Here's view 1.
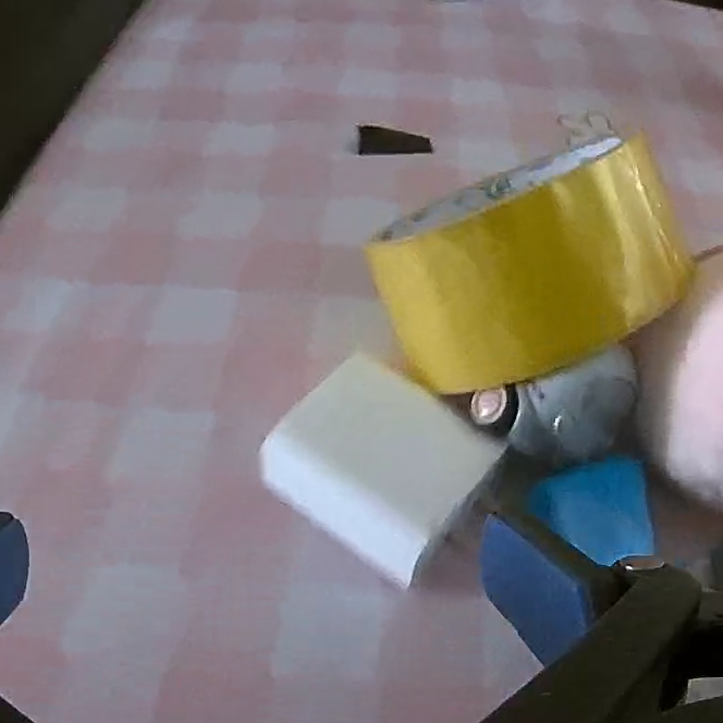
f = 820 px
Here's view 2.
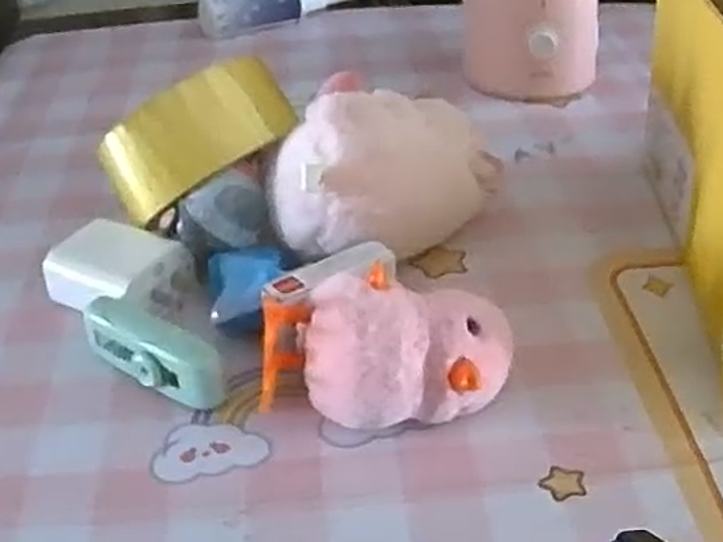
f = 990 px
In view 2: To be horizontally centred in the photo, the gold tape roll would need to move right.
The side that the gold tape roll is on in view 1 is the right.
